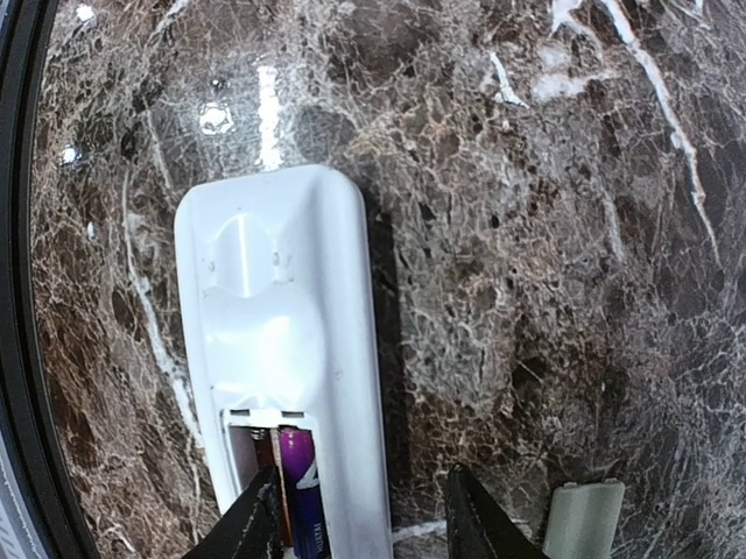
<question>Please find the distance between the white remote control and the gripper's fingertips. In cm, please.</question>
<answer>approx. 4.5 centimetres</answer>
